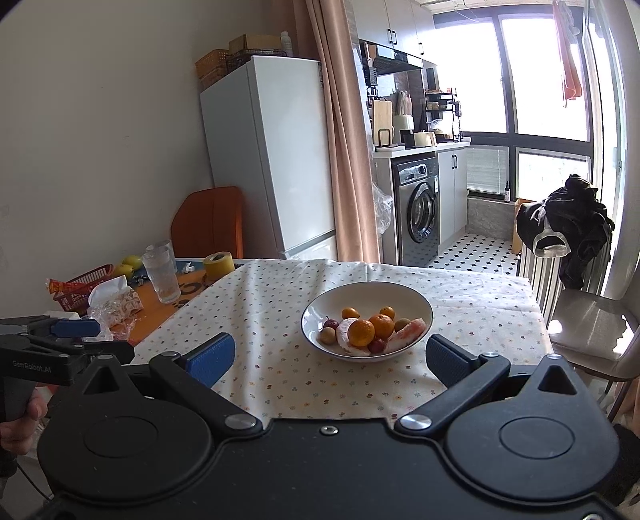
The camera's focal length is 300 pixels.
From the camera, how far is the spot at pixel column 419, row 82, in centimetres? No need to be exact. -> 250 centimetres.
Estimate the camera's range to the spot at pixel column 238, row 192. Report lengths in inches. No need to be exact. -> 51 inches.
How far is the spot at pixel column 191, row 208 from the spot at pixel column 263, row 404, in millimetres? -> 1295 millimetres.
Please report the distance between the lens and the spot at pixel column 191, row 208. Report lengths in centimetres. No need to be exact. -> 140 centimetres.
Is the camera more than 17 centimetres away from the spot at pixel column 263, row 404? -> Yes.
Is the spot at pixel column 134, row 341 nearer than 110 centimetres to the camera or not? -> Yes.
